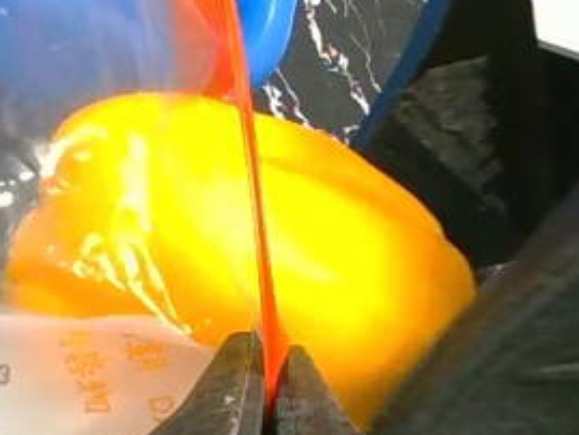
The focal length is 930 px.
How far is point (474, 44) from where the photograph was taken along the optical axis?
214mm

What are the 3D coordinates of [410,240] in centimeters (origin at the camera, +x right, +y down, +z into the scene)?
(2.2, 0.4, 17.0)

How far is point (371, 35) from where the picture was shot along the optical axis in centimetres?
54.8

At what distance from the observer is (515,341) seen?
0.460 feet

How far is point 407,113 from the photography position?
0.710 ft

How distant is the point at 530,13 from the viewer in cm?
21.5

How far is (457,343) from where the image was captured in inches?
5.58

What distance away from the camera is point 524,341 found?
0.460 feet

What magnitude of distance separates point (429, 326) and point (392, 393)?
0.60 inches

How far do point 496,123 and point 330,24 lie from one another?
0.321m

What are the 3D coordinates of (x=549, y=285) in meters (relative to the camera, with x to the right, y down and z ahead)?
(0.038, 0.010, 0.135)

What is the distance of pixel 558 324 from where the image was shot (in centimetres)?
14.0

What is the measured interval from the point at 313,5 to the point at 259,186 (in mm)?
382

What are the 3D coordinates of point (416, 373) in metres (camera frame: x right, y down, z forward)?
(0.020, 0.025, 0.147)

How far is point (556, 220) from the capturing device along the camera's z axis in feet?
0.456

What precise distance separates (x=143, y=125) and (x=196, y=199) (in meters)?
0.017
